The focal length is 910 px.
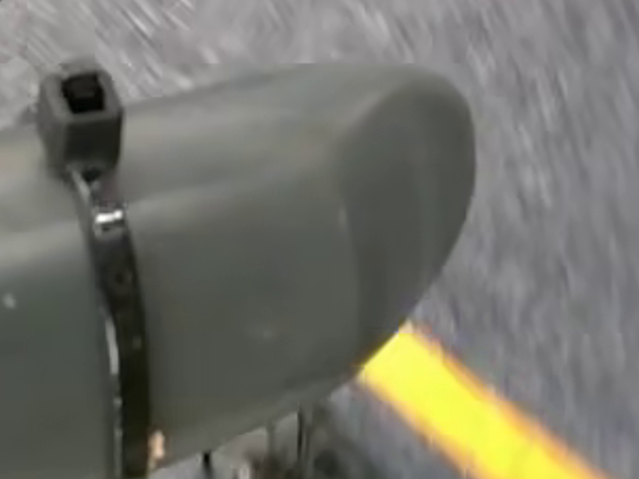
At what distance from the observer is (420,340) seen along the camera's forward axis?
62.5 centimetres

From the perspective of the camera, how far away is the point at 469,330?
0.62 m

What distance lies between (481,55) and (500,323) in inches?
6.92

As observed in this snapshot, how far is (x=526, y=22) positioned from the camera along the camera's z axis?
627 millimetres

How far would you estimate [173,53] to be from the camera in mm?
713

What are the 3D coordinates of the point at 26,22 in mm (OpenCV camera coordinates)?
(-257, -192, 765)

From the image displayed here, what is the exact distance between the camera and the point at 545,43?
622 mm

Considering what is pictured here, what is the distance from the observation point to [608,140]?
60.2 cm

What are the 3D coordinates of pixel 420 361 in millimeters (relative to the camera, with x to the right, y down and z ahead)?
(61, 78, 623)

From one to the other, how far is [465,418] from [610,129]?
0.20 metres

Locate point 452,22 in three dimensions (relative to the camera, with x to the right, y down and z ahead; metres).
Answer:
(0.087, -0.149, 0.644)

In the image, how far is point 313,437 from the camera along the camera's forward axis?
2.069ft

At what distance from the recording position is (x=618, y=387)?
58.2 cm

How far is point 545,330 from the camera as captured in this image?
1.972 feet
